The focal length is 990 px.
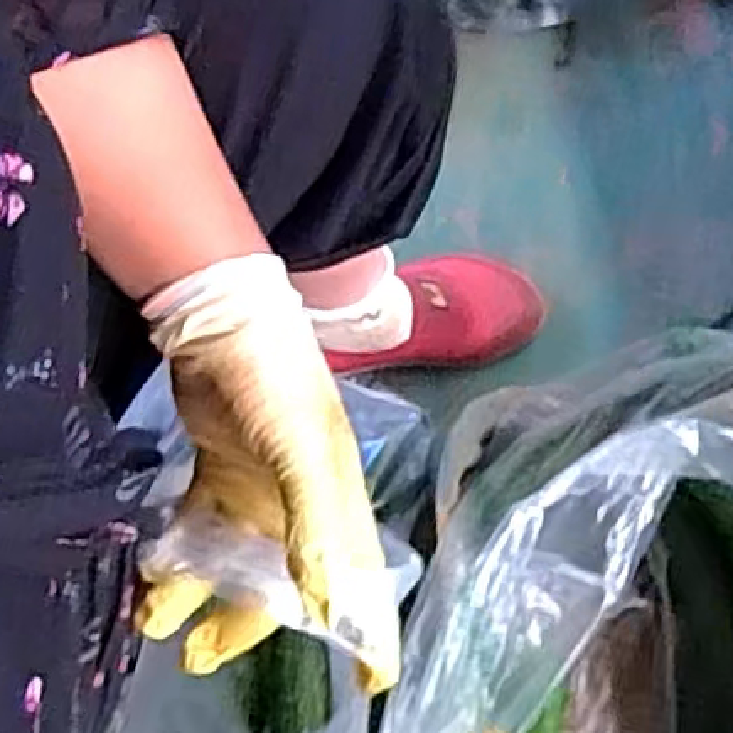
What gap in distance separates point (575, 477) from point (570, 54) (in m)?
0.478

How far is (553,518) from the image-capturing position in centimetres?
57.7

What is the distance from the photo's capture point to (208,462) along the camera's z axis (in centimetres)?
42.4

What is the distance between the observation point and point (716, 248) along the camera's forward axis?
872 millimetres

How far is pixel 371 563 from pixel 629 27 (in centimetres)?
68.7

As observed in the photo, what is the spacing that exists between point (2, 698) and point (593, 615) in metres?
0.415

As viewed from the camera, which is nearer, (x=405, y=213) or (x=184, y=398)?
(x=184, y=398)

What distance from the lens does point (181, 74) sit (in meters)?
0.377

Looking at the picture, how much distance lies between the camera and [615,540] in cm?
58.4

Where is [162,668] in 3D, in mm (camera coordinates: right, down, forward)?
(-144, 208, 724)

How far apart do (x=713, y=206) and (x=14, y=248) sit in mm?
780

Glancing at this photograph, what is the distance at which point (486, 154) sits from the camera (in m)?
0.868

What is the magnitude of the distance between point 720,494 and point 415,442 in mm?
238

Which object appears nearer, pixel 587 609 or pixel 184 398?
pixel 184 398

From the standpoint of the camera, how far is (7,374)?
0.222 metres

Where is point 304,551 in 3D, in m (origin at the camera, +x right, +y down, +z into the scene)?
(-0.021, 0.061, 0.344)

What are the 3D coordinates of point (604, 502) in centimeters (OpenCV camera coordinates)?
(13.4, 7.4, 58.0)

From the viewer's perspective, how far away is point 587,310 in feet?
2.870

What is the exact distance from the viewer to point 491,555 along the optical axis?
577mm

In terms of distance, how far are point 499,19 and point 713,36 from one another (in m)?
0.214
